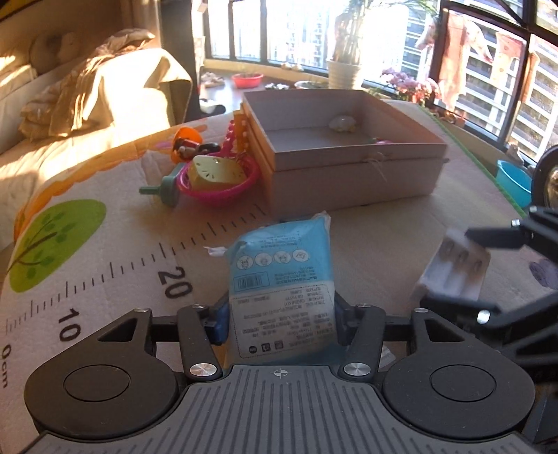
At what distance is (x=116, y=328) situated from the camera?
75 mm

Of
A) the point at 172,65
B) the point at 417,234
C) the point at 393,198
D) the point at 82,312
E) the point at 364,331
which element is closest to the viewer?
the point at 364,331

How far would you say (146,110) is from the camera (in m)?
0.741

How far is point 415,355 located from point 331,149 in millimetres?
174

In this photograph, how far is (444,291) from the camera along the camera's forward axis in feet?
0.457

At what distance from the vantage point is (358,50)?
1.578 meters

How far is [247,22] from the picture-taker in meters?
2.552

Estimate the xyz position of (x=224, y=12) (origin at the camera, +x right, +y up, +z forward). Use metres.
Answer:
(-0.771, 3.017, 2.631)

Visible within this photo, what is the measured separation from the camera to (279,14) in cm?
223.5

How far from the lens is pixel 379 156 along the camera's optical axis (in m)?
0.216

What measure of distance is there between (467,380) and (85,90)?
95.9 centimetres

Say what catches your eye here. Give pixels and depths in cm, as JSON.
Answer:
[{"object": "blue tissue pack", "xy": [281, 279], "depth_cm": 11.7}, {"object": "mat", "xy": [105, 265], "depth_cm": 19.6}]

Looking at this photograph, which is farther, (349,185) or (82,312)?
(349,185)

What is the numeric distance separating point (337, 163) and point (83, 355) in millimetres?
213

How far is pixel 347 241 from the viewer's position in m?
0.223

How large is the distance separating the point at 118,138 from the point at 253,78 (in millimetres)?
2195

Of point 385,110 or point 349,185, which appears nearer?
point 349,185

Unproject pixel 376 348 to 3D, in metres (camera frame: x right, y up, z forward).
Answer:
(0.029, -0.035, 0.068)
